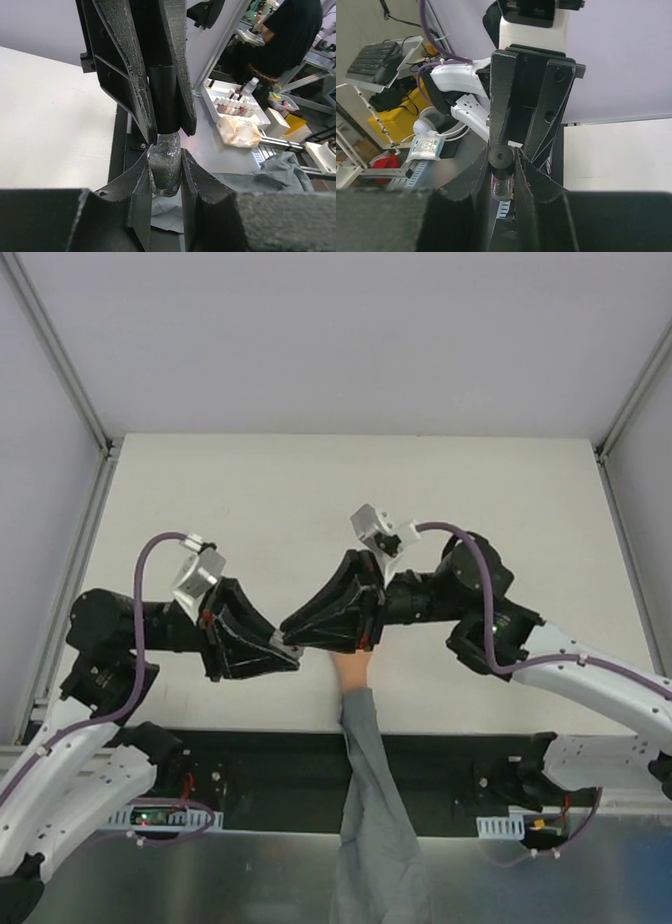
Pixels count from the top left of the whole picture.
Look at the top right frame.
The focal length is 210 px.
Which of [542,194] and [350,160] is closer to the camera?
[542,194]

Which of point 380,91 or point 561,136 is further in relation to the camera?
point 561,136

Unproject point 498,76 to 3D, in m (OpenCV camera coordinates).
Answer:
(-0.005, -0.043, 0.170)

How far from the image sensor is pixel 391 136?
2.374m

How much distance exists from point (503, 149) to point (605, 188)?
476 millimetres

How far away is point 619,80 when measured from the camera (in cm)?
62.5

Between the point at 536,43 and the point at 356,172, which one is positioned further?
the point at 356,172

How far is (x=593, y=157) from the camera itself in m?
0.578

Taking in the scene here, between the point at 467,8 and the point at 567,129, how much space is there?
49.0 cm

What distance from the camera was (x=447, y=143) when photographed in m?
0.793

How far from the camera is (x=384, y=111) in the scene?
2363 millimetres

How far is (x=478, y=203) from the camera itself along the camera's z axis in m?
0.065

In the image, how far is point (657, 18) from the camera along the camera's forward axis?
506mm

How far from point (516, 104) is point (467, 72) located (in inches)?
7.92

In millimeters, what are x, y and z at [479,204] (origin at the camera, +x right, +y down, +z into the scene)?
(-8, 25, 67)

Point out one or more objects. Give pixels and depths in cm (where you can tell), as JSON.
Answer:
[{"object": "black cap", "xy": [500, 157], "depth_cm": 11.8}, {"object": "glass", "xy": [503, 186]}]

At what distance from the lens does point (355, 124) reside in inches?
92.19

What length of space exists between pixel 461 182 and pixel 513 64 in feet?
0.365
